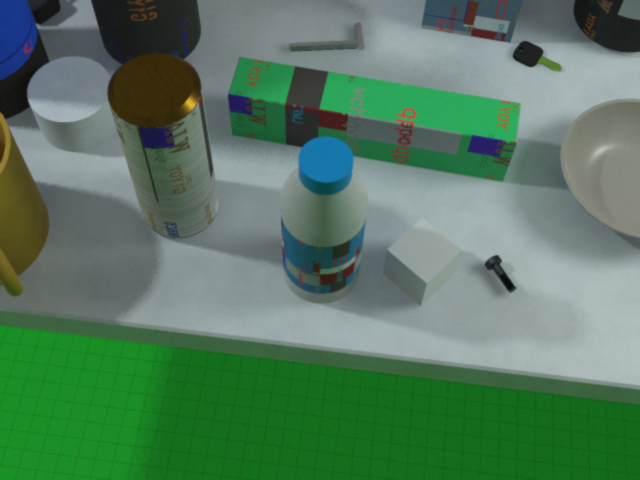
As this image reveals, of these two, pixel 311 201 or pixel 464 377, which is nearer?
pixel 311 201

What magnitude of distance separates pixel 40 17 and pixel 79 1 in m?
0.037

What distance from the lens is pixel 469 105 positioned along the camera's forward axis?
24.22 inches

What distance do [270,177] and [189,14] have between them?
0.134 meters

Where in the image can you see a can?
(165,142)

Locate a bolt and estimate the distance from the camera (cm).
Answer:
(500, 272), 59.8 cm

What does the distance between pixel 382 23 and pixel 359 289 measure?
0.766 ft

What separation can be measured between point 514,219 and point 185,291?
231 millimetres

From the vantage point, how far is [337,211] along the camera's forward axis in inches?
19.95

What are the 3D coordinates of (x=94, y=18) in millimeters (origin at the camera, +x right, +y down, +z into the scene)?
(-176, -173, 709)

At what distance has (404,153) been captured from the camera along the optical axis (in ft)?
2.084

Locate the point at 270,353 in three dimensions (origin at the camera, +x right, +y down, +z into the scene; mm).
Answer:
(-33, 75, 596)

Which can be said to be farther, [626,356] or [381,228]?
[381,228]

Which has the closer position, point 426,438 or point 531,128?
point 531,128

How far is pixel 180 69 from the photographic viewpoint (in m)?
0.516

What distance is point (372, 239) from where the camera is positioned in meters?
0.618

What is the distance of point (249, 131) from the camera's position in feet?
2.128

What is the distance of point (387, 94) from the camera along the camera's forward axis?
61.8 cm

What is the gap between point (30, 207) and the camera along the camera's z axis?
1.892ft
